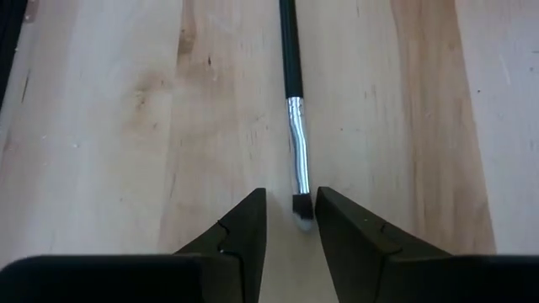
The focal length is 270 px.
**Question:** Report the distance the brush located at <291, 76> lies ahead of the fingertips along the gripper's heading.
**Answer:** 2.6 cm

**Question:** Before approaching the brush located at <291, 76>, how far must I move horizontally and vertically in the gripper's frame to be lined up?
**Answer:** left by 0.1 cm; up by 4.7 cm

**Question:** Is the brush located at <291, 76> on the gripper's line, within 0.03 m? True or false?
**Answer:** false

